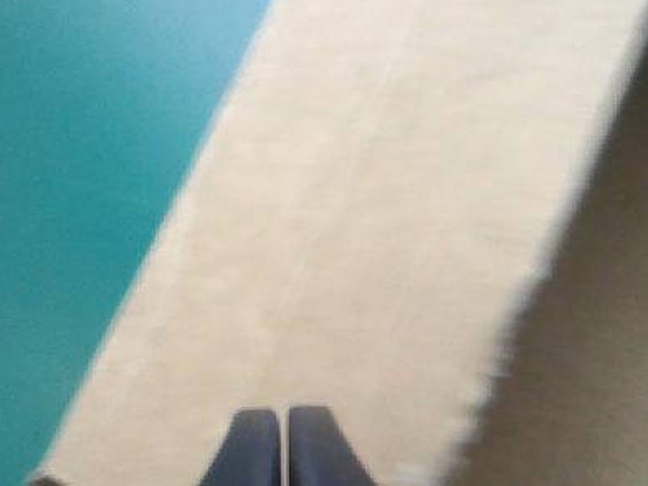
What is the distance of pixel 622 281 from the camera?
33.5 centimetres

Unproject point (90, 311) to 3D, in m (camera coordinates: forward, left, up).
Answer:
(0.416, 0.121, -0.036)

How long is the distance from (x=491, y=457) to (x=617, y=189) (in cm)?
12.1

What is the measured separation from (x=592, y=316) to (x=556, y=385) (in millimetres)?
31

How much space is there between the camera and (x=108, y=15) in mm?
478

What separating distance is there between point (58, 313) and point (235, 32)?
178 mm

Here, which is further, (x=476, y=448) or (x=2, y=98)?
(x=2, y=98)

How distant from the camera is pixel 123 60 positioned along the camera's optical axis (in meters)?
0.463

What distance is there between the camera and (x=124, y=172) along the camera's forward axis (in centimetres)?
43.8

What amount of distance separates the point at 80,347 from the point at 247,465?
0.335 meters

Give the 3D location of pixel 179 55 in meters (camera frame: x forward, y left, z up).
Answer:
(0.451, 0.080, 0.104)

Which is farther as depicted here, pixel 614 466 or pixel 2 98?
pixel 2 98

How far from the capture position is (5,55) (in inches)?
19.48

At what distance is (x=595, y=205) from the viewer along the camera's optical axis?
0.347 m

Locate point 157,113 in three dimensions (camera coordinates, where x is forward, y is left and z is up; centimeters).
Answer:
(44.3, 9.1, 7.1)

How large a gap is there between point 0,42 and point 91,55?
0.072 m

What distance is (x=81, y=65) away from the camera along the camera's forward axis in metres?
0.472

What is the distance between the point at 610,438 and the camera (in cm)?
32.4

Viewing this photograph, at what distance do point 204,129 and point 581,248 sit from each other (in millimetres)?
199

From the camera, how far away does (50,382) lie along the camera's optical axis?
1.339 ft
